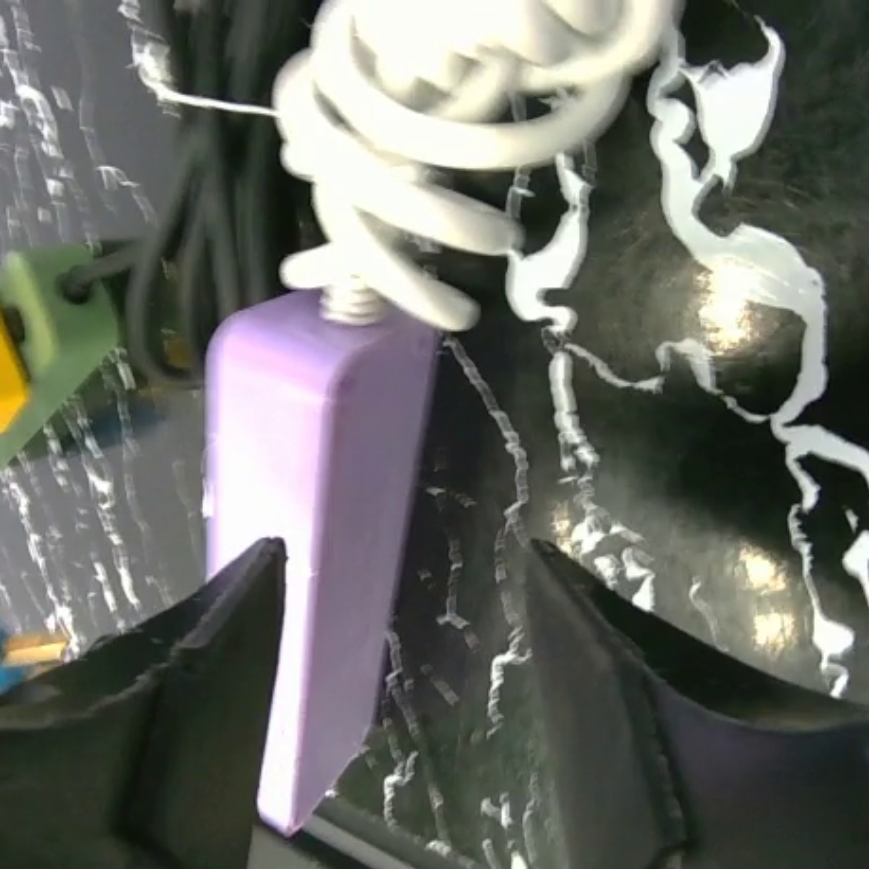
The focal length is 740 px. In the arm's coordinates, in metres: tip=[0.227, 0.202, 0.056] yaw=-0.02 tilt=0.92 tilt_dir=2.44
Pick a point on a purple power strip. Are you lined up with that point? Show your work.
Purple power strip: pixel (319, 406)
Where the gripper would land, going straight down: (539, 497)
Offset right in the image ≈ -0.020 m
Offset up in the image ≈ 0.030 m
Image right, in the arm's axes = (cos(yaw), sin(yaw)) = (cos(-0.02), sin(-0.02)) = (1.000, -0.020)
Image up, in the arm's axes = (-sin(yaw), cos(yaw)) = (0.020, 1.000)
Move = offset right × image right + offset up × image up = -0.020 × (1.000, -0.020) + 0.030 × (0.020, 1.000) = (-0.019, 0.030) m
Target = tip + move = (0.227, 0.202) + (-0.019, 0.030) = (0.208, 0.232) m
Distance to move = √((-0.019)² + 0.030²) = 0.036 m
Lined up (within 0.02 m)? 0.036 ≥ 0.02, so no
